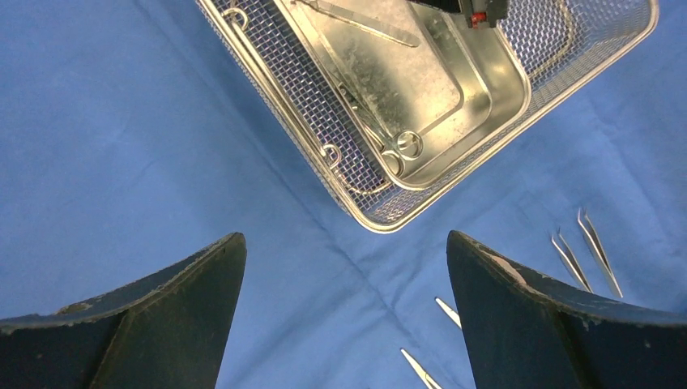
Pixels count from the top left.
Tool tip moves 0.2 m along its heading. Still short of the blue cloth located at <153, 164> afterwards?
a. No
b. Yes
a. No
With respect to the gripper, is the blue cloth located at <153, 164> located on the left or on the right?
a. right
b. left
b. left
